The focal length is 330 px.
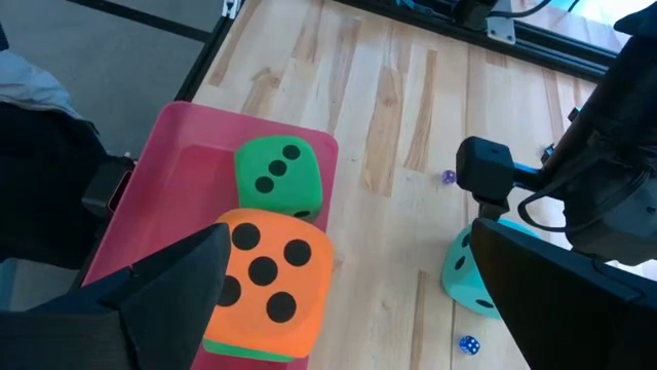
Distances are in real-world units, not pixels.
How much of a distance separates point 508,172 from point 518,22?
471mm

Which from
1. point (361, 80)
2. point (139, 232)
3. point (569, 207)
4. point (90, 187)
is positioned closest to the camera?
point (569, 207)

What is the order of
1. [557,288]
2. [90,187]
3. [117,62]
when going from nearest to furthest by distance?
[557,288]
[90,187]
[117,62]

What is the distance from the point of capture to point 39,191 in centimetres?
48.3

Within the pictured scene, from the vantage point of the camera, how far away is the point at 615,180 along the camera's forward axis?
0.230 metres

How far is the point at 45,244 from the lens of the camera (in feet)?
1.670

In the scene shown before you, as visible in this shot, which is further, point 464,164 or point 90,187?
point 90,187

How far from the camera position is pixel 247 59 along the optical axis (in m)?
0.469

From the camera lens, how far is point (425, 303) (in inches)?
14.48

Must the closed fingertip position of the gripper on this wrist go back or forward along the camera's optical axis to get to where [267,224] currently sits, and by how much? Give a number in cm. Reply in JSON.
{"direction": "forward", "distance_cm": 9.9}

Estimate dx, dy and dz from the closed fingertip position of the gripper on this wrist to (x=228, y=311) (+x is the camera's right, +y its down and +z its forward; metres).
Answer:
(-0.065, 0.052, 0.075)

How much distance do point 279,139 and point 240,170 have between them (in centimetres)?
4.9

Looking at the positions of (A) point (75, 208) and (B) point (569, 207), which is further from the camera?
(A) point (75, 208)

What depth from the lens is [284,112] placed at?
1.449 ft

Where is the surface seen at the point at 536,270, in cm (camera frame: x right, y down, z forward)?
(5.0, 2.1, 7.9)

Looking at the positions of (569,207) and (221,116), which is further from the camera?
(221,116)

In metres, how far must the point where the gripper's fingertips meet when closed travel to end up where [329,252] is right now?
0.108

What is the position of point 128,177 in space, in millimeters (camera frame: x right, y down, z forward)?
(-187, -6, 314)

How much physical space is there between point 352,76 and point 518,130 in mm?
264

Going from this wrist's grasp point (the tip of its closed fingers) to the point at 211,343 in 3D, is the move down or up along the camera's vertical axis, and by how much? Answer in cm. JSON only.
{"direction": "down", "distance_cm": 7.2}

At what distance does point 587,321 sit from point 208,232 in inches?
3.60

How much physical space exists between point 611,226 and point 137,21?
1.797m

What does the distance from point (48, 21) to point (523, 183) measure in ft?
6.122

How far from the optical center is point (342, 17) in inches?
21.27

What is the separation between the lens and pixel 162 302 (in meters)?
0.070

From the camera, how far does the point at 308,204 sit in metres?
0.312

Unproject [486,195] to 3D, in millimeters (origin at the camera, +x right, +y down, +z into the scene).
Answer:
(129, 10, 271)
